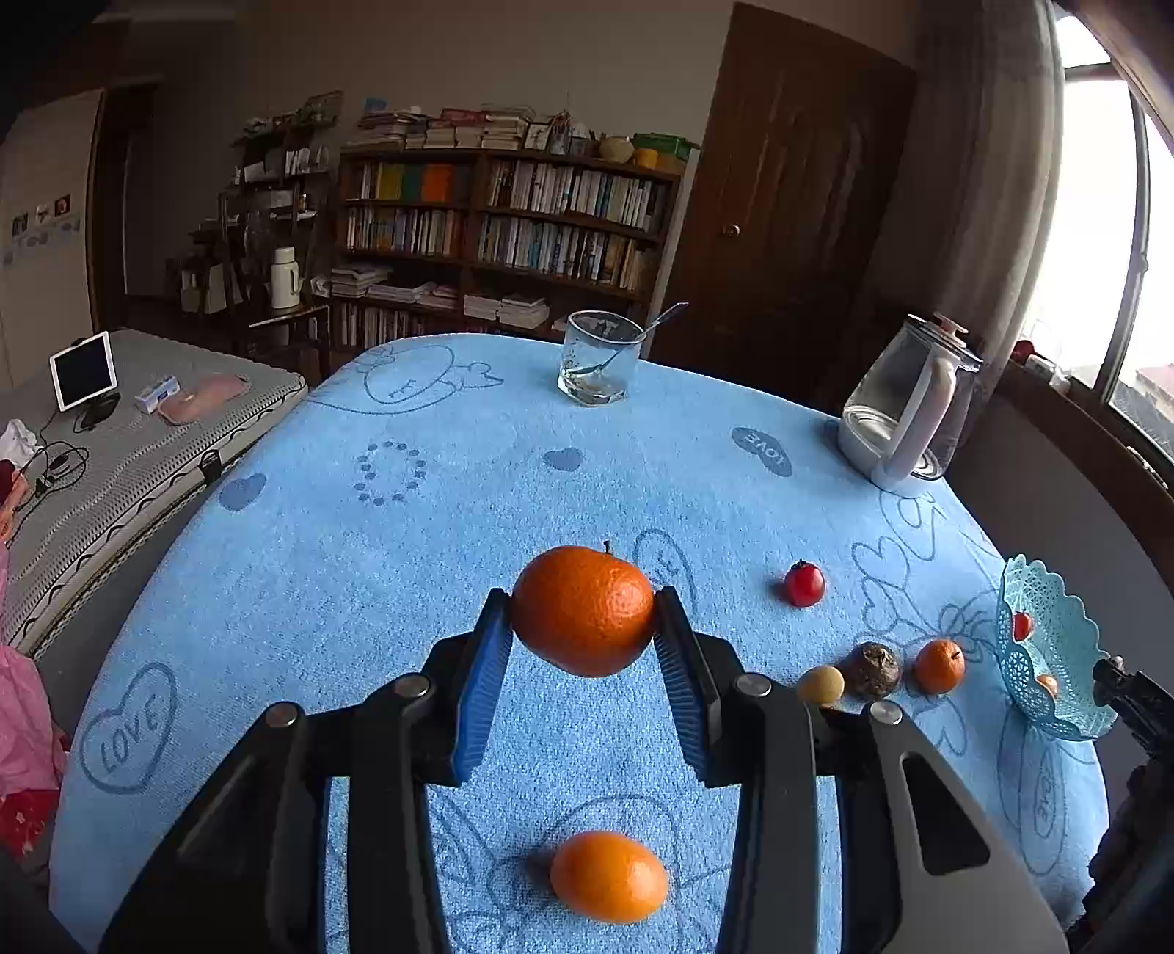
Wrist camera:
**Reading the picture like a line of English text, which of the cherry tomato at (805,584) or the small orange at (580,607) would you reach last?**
The cherry tomato

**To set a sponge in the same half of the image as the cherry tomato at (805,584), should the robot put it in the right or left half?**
Right

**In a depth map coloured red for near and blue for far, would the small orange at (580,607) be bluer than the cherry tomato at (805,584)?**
No

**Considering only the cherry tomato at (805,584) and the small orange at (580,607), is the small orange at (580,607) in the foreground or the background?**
The foreground

